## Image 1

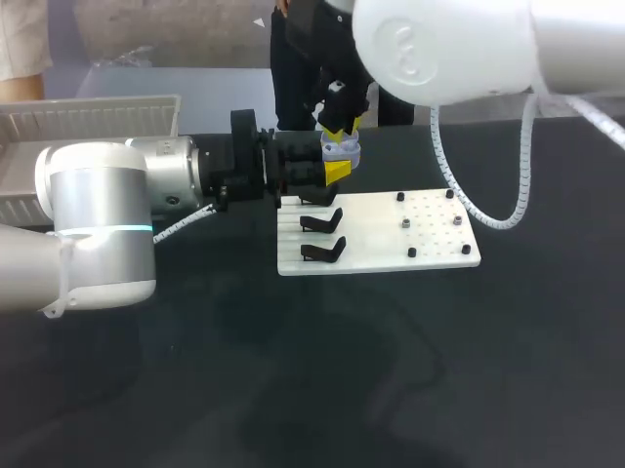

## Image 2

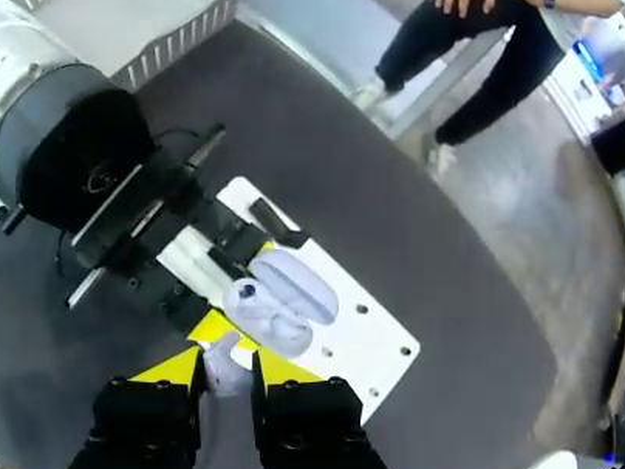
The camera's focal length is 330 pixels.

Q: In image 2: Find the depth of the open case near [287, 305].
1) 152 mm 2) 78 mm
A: 1
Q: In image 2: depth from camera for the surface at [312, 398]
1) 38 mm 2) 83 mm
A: 2
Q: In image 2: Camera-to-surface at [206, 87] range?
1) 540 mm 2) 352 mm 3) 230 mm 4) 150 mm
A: 2
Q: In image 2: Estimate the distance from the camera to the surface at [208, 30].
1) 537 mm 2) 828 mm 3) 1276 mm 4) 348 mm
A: 4
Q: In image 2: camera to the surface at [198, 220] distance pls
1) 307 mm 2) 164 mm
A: 2
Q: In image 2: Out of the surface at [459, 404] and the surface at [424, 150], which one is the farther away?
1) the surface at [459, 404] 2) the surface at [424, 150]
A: 2
